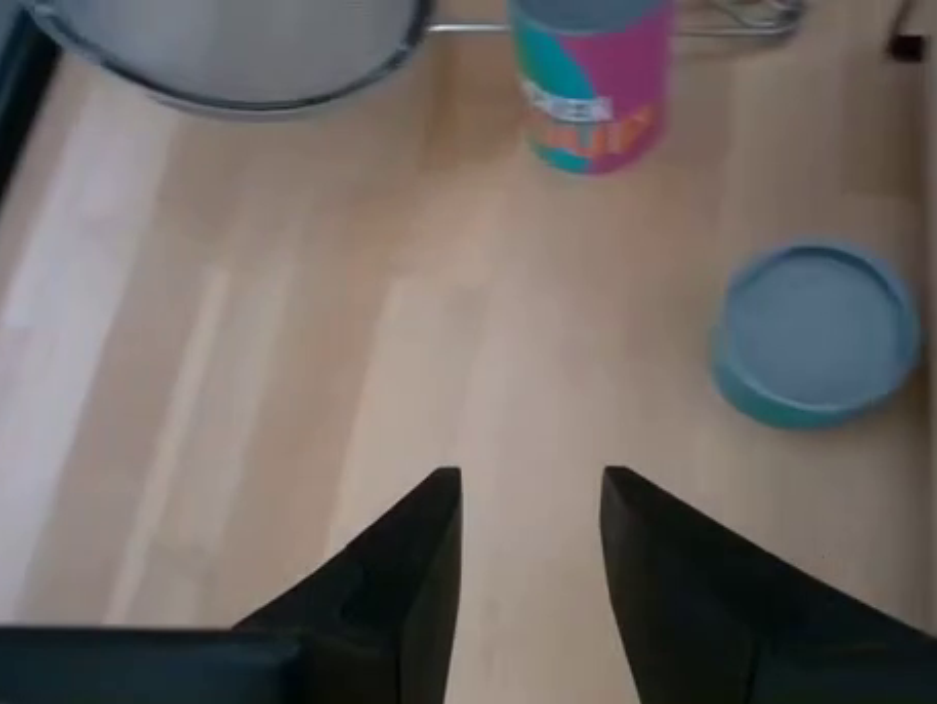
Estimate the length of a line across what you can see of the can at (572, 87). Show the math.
True span ≈ 5.7 cm
Opposite edges: (521, 87), (667, 87)
Span in pixels = 667 - 521 = 146 px
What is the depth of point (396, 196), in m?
0.32
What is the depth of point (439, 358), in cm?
28.6
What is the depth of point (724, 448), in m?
0.25
